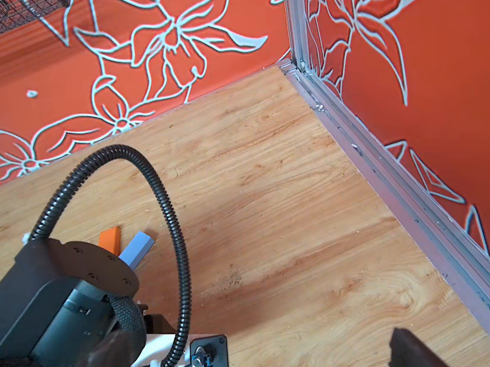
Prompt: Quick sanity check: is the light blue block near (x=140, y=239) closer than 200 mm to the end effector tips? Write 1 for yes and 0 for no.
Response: 0

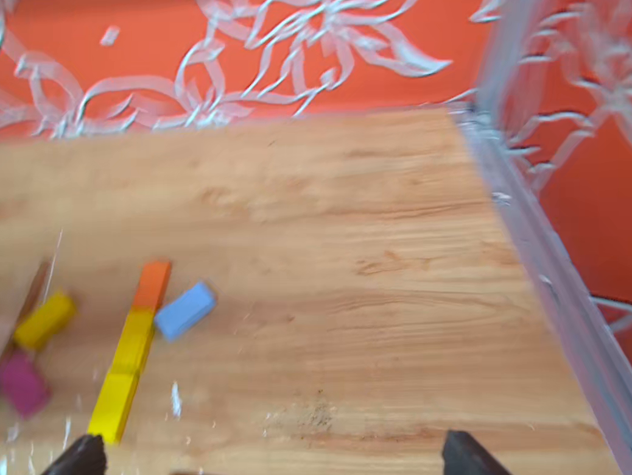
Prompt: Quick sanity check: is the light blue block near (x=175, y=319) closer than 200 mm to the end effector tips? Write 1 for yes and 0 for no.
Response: 0

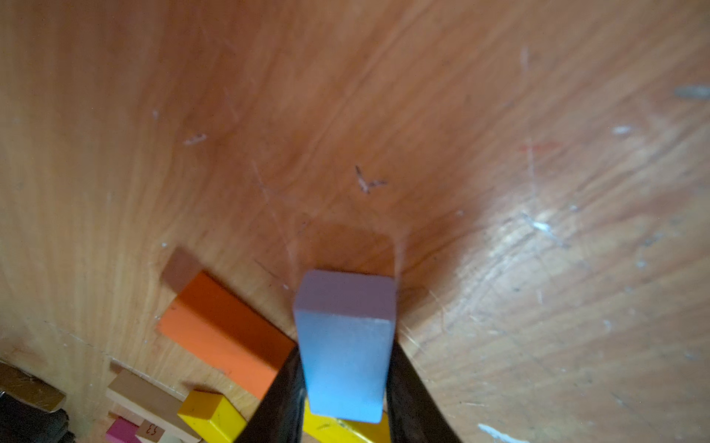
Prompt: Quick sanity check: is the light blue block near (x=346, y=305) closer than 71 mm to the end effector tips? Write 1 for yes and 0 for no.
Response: 1

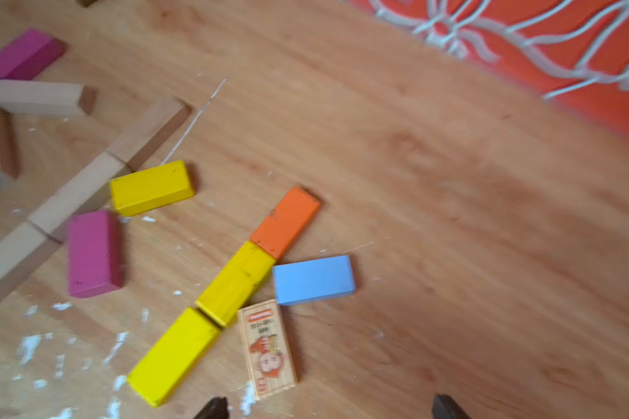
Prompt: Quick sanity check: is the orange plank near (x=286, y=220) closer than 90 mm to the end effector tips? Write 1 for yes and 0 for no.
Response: 0

